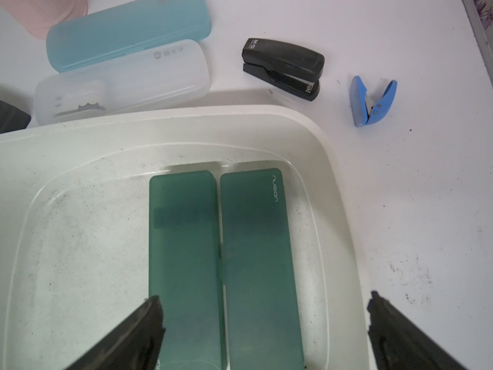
Prompt: Loading items starting from the right side of the image, is the black stapler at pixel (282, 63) loaded before or after the blue clip?
[a] after
[b] before
Response: a

Prompt: If a caption for this image read 'the blue clip is on the right, the black stapler is on the left', would the caption contain an error?
[a] yes
[b] no
Response: b

